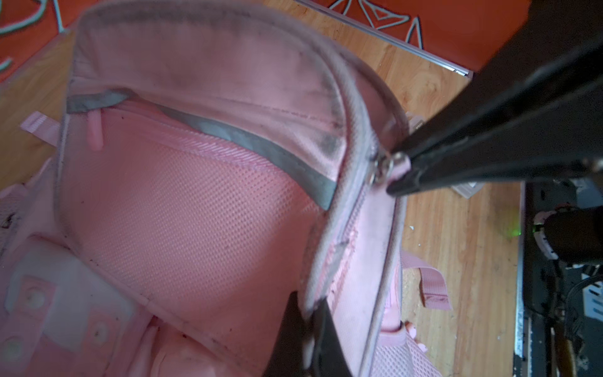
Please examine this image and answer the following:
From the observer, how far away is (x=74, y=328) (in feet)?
0.45

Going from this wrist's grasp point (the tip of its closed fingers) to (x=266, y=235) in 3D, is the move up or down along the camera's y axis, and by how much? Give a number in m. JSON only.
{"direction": "up", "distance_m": 0.027}

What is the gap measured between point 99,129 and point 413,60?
1.441 feet

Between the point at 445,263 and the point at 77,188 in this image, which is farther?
the point at 445,263

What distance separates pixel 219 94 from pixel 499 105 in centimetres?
9.9

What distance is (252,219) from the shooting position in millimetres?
100

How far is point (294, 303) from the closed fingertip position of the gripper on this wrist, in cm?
1.1

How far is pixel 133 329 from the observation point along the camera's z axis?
140 millimetres

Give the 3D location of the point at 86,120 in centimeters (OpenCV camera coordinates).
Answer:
(-14.8, -3.8, 14.2)

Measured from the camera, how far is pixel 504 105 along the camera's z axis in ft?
0.21

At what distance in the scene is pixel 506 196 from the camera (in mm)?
311

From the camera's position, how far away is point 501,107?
0.06 meters

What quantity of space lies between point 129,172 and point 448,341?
344mm

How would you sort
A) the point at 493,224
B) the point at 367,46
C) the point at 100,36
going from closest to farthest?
the point at 100,36 < the point at 493,224 < the point at 367,46

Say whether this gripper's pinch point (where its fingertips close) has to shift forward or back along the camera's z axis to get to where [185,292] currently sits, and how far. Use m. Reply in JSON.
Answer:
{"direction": "forward", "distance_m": 0.028}

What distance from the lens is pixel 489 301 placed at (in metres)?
0.26

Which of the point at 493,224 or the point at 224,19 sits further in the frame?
the point at 493,224

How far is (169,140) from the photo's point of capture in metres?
0.11

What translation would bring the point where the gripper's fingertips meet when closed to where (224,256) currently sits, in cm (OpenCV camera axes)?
(-4.0, -1.5, 1.3)

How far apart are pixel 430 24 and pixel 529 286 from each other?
441 millimetres

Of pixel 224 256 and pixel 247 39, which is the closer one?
pixel 247 39

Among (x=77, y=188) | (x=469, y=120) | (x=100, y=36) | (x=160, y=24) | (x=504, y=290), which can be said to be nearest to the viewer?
(x=469, y=120)

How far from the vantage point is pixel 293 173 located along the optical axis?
0.08 metres

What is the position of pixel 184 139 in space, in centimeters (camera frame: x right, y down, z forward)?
(-6.2, -2.0, 10.8)

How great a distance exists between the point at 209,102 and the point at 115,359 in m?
0.17

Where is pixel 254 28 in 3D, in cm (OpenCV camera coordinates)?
(-1.8, -5.0, 7.4)
